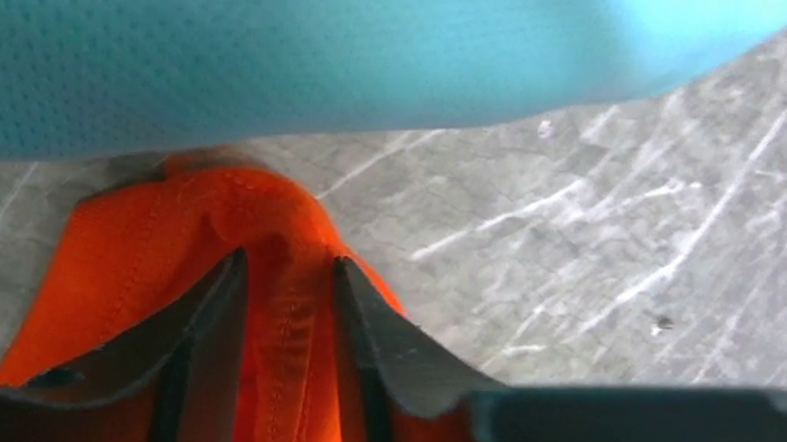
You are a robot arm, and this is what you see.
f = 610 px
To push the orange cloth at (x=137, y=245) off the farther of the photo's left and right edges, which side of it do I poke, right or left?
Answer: left
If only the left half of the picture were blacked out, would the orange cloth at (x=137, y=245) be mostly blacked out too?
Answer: yes
